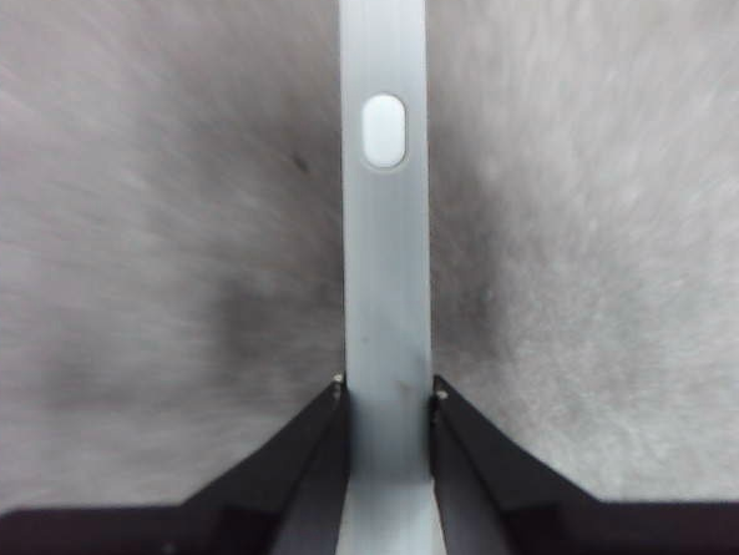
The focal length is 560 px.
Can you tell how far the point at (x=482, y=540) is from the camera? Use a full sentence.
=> The distance from the camera to the point at (x=482, y=540) is 8.5 cm.
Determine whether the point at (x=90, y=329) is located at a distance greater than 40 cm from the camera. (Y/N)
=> N.
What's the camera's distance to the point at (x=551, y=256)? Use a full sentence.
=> From the viewpoint of this photo, the point at (x=551, y=256) is 19.6 cm away.
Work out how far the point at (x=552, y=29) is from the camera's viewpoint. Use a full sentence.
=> Relative to the camera, the point at (x=552, y=29) sits at a depth of 21.7 cm.
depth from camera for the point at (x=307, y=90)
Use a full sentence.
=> From the viewpoint of this photo, the point at (x=307, y=90) is 20.4 cm away.
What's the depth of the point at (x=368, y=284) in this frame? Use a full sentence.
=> Along the camera's viewing axis, the point at (x=368, y=284) is 11.6 cm out.
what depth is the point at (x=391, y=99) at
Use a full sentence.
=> The point at (x=391, y=99) appears at a camera distance of 11.5 cm.
